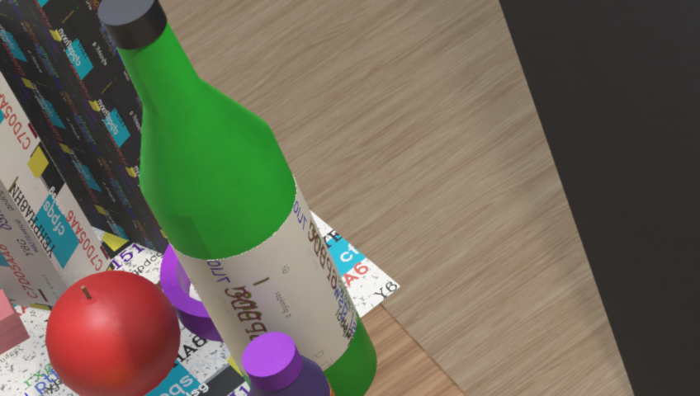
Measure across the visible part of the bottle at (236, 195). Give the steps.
Physical size ~ 7.4 cm
Edges: (163, 230), (289, 171)
Size in pixels = sqrt((289 - 163)**2 + (230 - 171)**2) = 139 px
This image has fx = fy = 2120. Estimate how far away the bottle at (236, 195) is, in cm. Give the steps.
Distance = focal length * physical size / size in pixels = 2120 * 7.4 / 139 = 112.9 cm
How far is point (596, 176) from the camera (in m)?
1.884
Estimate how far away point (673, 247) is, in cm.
181.2
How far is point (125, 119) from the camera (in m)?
1.266
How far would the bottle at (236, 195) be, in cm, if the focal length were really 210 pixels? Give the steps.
Distance = focal length * physical size / size in pixels = 210 * 7.4 / 139 = 11.2 cm
